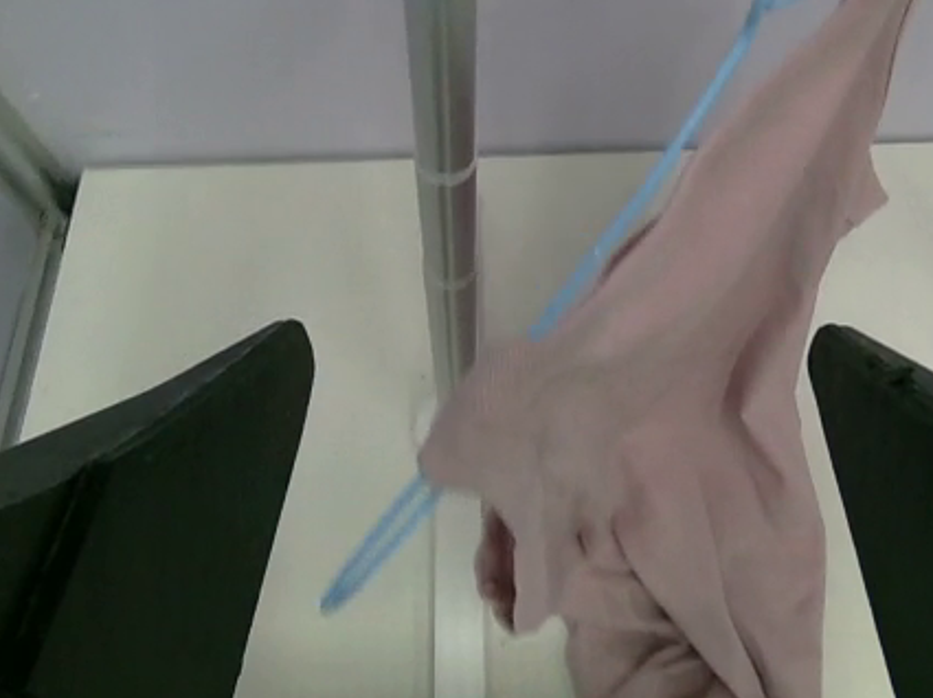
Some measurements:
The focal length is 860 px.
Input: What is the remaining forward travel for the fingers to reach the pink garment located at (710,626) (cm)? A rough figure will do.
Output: 7 centimeters
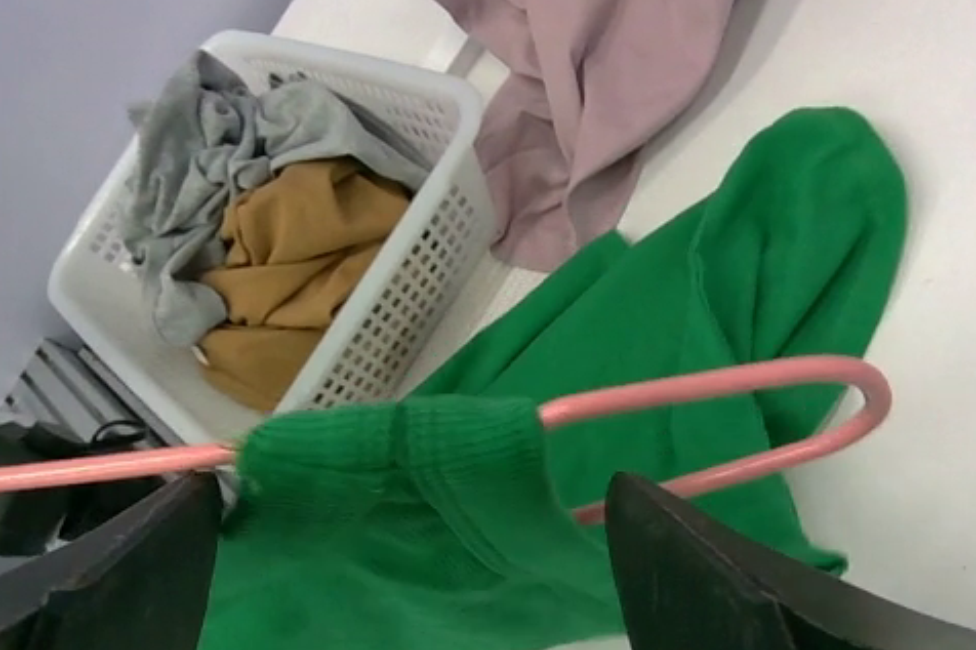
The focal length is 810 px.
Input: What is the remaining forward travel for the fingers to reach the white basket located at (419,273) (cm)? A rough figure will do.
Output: 28 centimeters
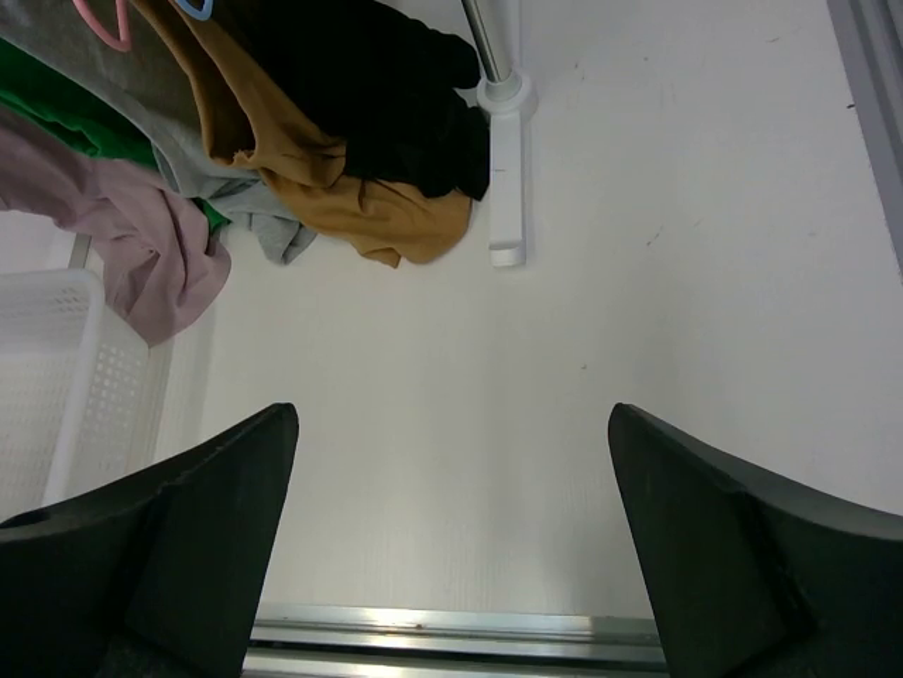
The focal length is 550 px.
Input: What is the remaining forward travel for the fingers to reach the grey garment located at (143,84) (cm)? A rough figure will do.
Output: 35 centimeters
